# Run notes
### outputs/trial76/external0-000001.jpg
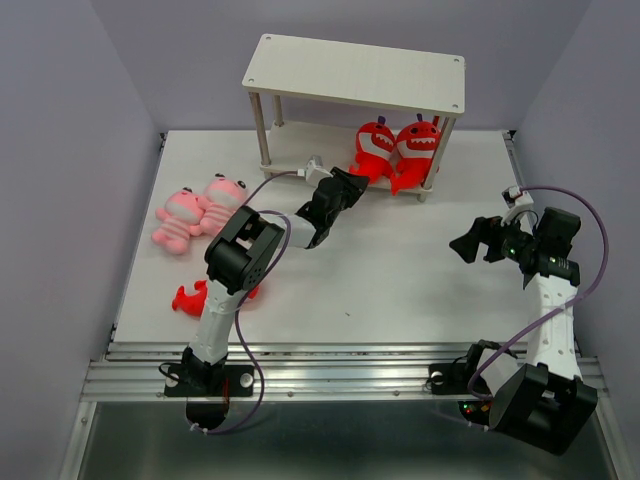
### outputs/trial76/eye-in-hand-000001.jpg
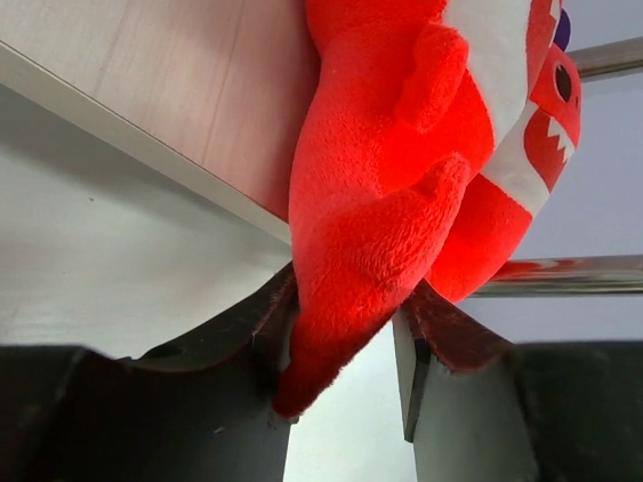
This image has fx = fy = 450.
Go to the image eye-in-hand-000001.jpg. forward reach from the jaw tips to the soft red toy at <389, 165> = 0.5 centimeters.
